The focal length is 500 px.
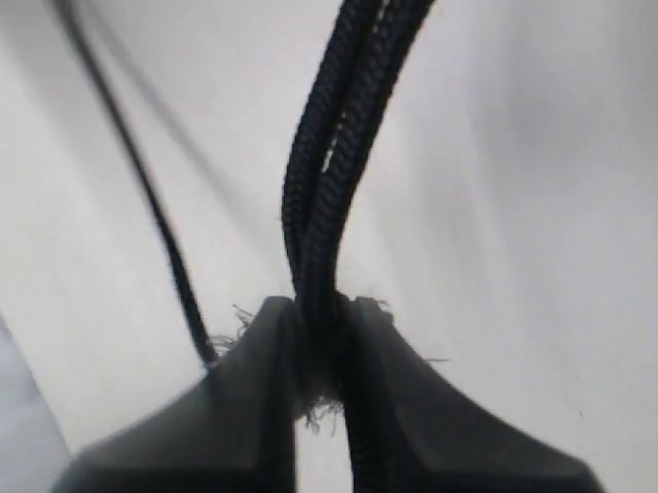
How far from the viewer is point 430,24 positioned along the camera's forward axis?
0.16 m

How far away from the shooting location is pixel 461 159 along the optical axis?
0.17 m

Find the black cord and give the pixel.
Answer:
[327,165]

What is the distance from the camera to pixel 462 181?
7.01 inches

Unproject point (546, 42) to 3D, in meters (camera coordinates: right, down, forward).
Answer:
(0.063, -0.052, 0.147)

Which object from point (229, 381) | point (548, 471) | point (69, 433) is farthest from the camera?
point (69, 433)

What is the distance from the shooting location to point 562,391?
0.19 meters

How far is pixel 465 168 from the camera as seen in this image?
0.576 ft

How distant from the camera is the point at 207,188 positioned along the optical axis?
9.86 inches

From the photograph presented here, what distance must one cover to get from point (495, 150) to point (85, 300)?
319 millimetres

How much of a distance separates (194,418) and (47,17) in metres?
0.27

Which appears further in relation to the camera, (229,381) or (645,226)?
(645,226)

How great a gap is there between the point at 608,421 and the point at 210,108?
20.1cm

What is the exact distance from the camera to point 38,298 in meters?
0.42

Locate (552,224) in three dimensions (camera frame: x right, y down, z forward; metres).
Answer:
(0.074, 0.000, 0.168)

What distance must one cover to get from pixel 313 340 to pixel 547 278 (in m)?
0.10

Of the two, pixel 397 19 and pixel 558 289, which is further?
pixel 558 289

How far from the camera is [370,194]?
20.1cm
